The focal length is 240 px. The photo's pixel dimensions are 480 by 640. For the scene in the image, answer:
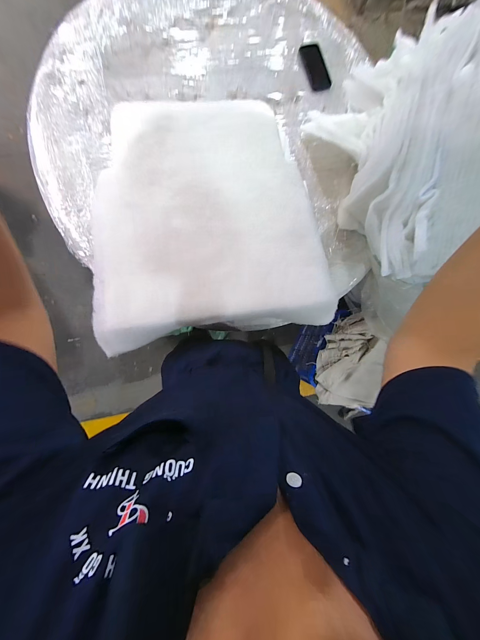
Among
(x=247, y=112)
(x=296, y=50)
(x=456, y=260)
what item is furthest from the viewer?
(x=296, y=50)

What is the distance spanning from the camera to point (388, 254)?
615 mm

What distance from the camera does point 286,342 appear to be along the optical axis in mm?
1714

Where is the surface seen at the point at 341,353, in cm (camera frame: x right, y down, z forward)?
(46.7, 14.9, 109.0)

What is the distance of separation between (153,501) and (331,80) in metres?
1.174

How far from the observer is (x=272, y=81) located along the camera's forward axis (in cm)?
76.0

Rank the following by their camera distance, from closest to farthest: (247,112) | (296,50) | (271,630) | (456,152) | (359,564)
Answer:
(271,630), (359,564), (456,152), (247,112), (296,50)

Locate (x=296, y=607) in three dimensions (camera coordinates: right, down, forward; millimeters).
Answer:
(31, 158, 131)

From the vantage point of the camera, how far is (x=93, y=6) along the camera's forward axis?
2.249 feet

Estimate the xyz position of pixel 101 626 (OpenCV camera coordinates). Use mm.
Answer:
(-68, 151, 119)

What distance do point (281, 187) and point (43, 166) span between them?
665 millimetres

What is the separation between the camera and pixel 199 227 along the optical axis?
0.543 m

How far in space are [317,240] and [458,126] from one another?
1.153 ft

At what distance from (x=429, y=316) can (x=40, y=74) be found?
3.664ft

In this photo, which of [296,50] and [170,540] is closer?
[170,540]

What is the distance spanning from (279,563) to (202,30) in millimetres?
1203

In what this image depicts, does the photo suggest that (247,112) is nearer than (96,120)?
Yes

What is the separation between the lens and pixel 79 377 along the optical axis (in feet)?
4.576

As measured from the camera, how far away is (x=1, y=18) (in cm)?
134.8

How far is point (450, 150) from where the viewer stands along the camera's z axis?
19.99 inches

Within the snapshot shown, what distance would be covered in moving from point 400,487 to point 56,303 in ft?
5.621

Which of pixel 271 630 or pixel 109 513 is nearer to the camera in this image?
pixel 271 630

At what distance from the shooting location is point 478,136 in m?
0.475
